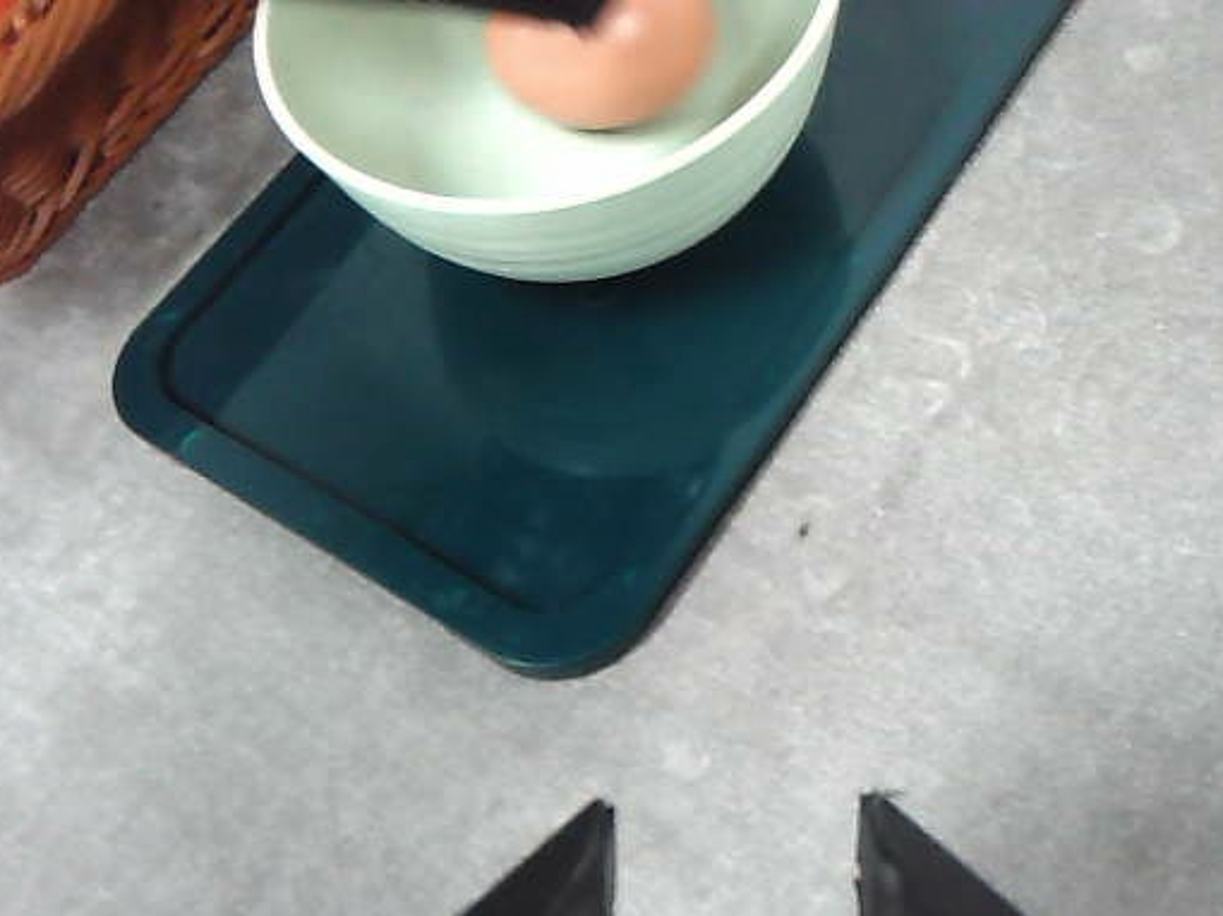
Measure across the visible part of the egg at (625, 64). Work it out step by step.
Real size ≈ 5.4 cm
Edge pixels: (492, 64), (706, 64)
Size in pixels = 706 - 492 = 214 px
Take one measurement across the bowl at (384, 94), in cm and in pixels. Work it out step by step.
Real size ≈ 10.6 cm
Edge pixels: (291, 140), (794, 140)
Size in pixels = 794 - 291 = 503 px
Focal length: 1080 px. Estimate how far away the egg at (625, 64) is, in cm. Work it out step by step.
Distance = focal length × real size / size in pixels = 1080 × 5.4 / 214 = 27.3 cm
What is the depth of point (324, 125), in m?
0.24
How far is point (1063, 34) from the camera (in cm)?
29.5
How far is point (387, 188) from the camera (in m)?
0.22
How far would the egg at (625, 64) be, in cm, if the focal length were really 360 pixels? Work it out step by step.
Distance = focal length × real size / size in pixels = 360 × 5.4 / 214 = 9.1 cm
